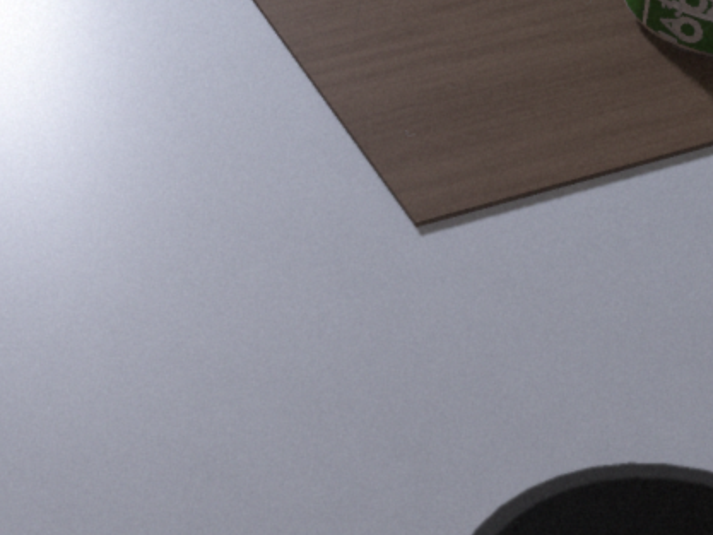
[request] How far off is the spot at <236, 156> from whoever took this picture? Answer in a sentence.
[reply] The distance between the lens and the spot at <236, 156> is 19 inches.
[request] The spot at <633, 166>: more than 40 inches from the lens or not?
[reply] no
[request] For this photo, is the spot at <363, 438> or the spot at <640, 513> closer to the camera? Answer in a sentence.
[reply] Of the spot at <640, 513> and the spot at <363, 438>, the one nearer the lens is the spot at <640, 513>.
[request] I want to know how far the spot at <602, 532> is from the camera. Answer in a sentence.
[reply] Relative to the camera, the spot at <602, 532> sits at a depth of 10 inches.
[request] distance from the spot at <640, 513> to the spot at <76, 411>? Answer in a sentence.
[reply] The spot at <76, 411> lies at a distance from the spot at <640, 513> of about 7 inches.
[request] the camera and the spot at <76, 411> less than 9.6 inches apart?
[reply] no
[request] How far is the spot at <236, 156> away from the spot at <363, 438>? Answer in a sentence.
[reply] From the spot at <236, 156> to the spot at <363, 438> it is 5 inches.
